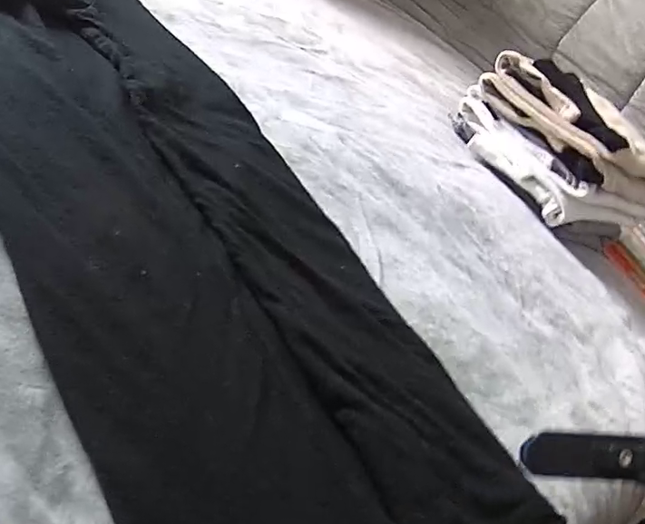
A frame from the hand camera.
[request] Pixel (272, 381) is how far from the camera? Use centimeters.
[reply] 23.6 cm.
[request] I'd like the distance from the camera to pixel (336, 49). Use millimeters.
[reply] 729 mm.
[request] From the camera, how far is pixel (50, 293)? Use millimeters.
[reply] 210 mm.
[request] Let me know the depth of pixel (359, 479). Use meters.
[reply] 0.219 m.
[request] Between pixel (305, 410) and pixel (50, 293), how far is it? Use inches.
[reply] 3.8 in.
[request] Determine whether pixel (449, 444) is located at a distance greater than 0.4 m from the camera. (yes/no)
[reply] No.
